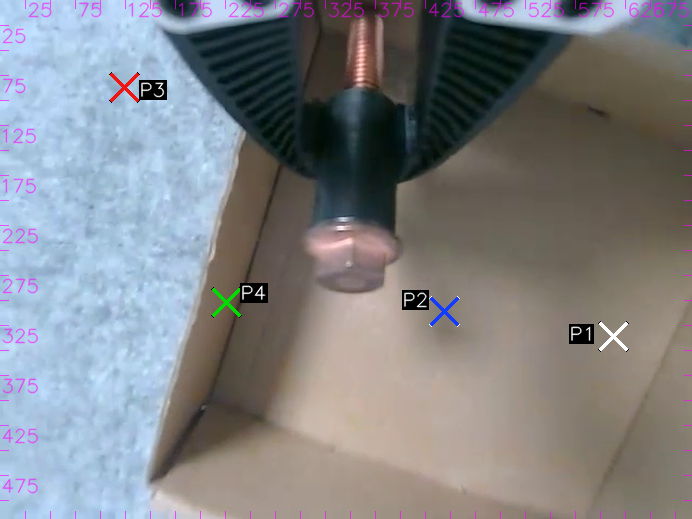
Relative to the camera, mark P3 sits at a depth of 168mm.
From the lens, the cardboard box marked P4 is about 159mm away.
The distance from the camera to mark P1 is 174mm.
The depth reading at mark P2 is 175mm.
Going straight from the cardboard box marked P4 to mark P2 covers 77mm.
